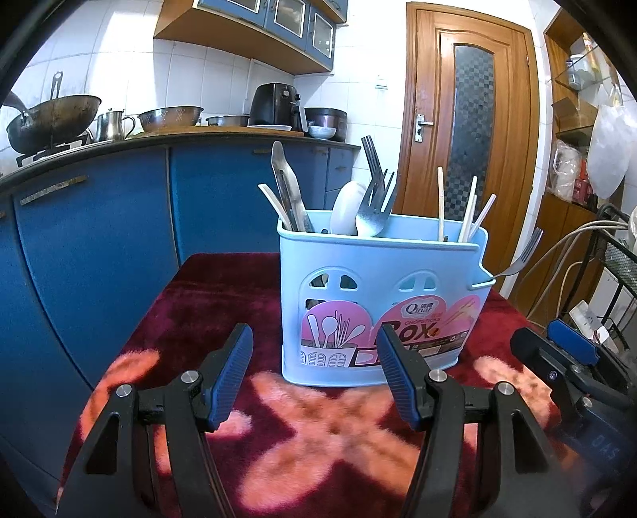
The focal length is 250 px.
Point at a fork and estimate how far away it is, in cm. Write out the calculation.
Position in the image: (370, 218)
Endpoints: (360, 203), (389, 213)
Apparent size = sqrt((389 - 360)^2 + (213 - 203)^2) = 31 px
Real size ≈ 2.4 cm
Depth = focal length * real size / apparent size = 250 * 2.4 / 31 = 19.4 cm
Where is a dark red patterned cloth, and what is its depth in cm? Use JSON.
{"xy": [293, 450], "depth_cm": 13.8}
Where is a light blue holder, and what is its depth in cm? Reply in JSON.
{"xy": [383, 265], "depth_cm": 15.1}
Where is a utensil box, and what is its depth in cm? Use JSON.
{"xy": [341, 285], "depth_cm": 16.0}
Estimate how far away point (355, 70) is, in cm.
120.4
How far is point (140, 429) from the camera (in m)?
0.050
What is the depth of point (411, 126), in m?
1.219
